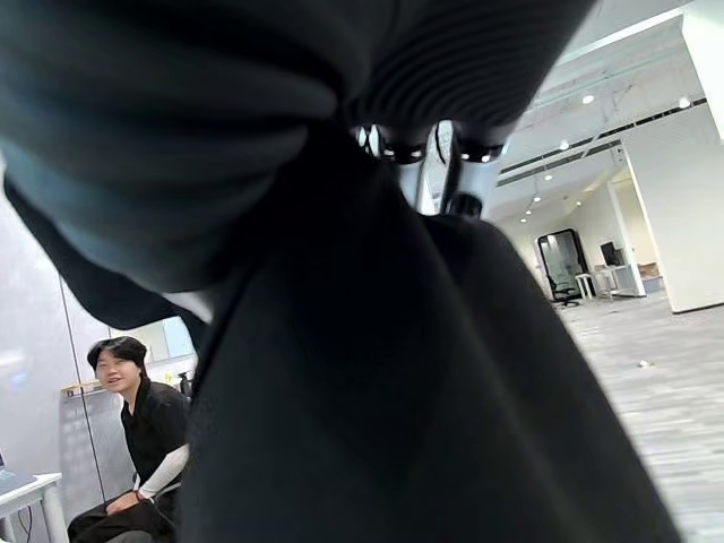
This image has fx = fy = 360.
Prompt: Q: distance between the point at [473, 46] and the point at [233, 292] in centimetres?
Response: 6.3

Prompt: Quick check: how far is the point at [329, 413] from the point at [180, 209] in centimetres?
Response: 4.4

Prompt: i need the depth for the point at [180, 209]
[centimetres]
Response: 6.4

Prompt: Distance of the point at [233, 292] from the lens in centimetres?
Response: 6.7

